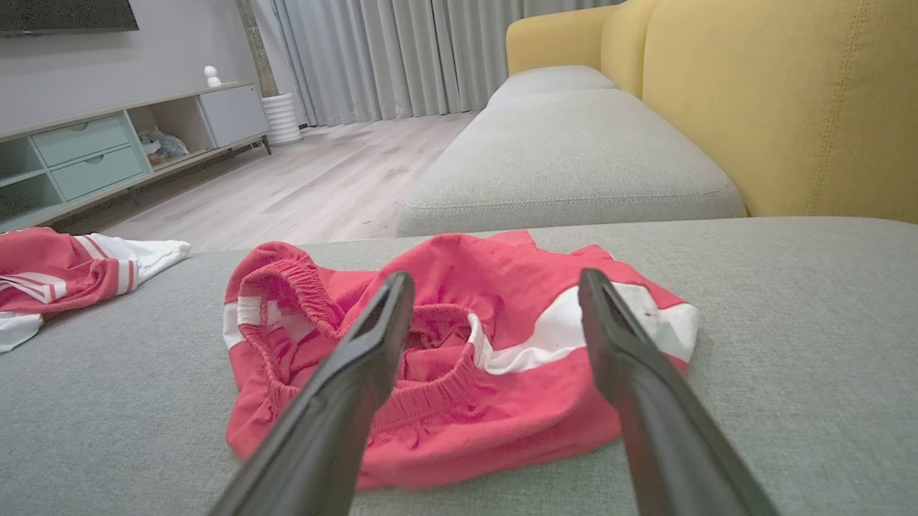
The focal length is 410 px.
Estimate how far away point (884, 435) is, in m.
0.19
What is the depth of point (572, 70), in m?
2.19
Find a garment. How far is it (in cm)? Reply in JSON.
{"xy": [495, 406], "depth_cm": 19.9}
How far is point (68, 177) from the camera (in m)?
1.66
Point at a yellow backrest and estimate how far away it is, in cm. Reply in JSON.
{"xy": [834, 46], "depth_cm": 45.4}
